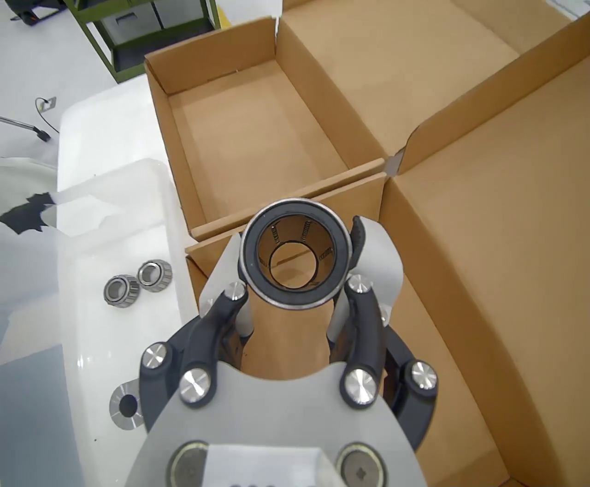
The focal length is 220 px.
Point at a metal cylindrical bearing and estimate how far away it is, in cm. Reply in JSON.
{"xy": [121, 289], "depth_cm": 25.5}
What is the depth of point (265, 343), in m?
0.232
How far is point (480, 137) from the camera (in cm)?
17.4
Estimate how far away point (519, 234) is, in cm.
15.5
